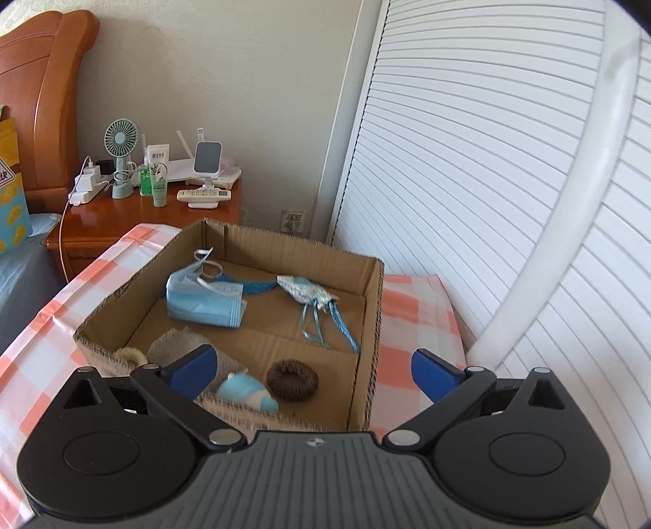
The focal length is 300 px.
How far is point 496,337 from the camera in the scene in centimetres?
35.3

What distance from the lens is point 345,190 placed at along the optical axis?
1014mm

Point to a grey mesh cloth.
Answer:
(175, 346)

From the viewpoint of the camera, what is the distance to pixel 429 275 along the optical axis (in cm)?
55.7

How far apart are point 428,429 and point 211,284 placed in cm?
28.9

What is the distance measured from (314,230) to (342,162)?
29.9 centimetres

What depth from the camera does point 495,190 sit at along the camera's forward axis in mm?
376

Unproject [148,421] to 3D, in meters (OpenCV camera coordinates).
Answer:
(-0.038, 0.032, 0.057)

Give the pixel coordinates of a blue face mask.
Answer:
[203,301]

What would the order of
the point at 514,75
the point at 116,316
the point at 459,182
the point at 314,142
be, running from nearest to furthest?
the point at 116,316
the point at 514,75
the point at 459,182
the point at 314,142

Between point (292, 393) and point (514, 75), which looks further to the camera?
point (514, 75)

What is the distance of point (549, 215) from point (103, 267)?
0.611 m

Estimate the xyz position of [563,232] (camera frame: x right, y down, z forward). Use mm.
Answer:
(277, -54, 251)

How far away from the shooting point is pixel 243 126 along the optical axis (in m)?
0.864

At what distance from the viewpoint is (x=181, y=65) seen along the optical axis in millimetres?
677

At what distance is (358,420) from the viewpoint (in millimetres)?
213

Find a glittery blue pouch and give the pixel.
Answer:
(303, 289)

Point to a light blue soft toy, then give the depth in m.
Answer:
(246, 392), 0.218 m

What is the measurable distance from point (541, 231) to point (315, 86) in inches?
32.22

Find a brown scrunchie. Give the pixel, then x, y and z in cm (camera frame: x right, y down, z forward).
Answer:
(292, 379), at (-2.0, 9.3, 27.8)

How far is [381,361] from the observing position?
347mm

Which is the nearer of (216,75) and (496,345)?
(496,345)

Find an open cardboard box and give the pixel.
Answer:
(372, 325)
